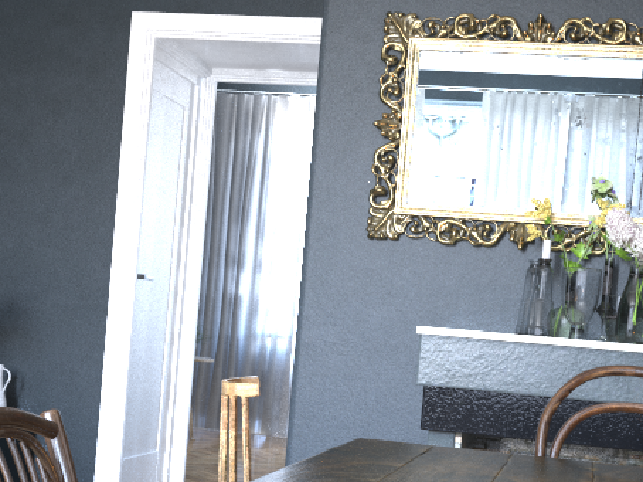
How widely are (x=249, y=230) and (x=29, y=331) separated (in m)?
4.68

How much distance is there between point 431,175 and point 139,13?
2052 millimetres

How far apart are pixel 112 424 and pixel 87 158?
1219 mm

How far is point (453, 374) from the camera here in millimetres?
3629

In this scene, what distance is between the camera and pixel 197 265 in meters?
6.62

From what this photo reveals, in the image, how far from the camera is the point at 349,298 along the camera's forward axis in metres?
4.33

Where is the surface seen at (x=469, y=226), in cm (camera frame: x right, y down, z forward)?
(50, -5, 426)

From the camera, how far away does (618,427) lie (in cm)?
354

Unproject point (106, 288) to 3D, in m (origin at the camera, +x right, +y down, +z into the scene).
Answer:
(-0.98, 0.22, 5.73)

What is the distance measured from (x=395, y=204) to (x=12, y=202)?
230 centimetres

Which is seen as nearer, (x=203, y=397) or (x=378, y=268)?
(x=378, y=268)

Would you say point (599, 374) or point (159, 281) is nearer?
point (599, 374)

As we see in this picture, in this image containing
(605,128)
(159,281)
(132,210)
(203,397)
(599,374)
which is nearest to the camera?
(599,374)

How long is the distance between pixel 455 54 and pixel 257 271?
615cm

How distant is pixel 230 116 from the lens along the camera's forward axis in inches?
413

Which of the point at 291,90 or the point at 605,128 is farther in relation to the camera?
the point at 291,90

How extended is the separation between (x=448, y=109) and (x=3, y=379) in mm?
2657

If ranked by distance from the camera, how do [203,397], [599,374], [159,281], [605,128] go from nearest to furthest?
[599,374] < [605,128] < [159,281] < [203,397]

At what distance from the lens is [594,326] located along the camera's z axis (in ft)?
13.6

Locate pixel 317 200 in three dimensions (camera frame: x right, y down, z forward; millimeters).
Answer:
(-12, -138, 4377)

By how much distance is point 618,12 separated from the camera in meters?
4.21

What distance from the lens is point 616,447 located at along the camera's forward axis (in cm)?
353

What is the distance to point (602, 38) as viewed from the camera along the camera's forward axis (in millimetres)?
4181
